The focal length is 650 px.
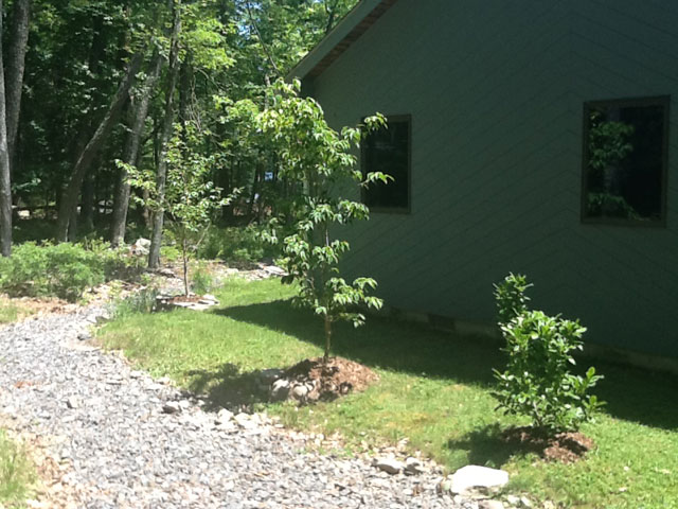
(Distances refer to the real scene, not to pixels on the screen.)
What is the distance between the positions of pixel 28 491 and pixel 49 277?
833 cm

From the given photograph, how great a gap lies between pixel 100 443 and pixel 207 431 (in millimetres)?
895

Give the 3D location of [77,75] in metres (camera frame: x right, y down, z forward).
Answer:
(-8.15, -5.57, 20.38)

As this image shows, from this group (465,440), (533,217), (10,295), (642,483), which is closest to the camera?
(642,483)

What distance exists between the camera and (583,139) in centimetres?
735

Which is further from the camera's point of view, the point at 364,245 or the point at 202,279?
the point at 202,279

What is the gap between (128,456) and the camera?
5191 mm

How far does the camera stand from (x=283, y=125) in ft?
21.3

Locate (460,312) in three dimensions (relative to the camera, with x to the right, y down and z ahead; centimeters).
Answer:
(162, 77, 872)

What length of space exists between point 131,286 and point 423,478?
10.2m

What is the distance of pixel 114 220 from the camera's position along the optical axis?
749 inches

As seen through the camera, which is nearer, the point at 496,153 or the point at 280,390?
the point at 280,390

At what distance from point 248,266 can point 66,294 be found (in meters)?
5.74

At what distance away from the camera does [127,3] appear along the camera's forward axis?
755 inches

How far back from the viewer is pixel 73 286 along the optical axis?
11844mm

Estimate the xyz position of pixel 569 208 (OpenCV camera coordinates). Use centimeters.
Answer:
(264, -53, 748)

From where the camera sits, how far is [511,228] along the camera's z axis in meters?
8.07

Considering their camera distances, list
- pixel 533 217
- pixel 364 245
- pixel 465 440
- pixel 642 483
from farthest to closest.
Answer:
pixel 364 245 → pixel 533 217 → pixel 465 440 → pixel 642 483

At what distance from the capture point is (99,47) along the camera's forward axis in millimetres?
20953

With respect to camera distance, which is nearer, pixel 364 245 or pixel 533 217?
pixel 533 217

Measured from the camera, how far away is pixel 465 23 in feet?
27.8

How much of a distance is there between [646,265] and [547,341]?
2678 millimetres

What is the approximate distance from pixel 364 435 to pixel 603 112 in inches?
175
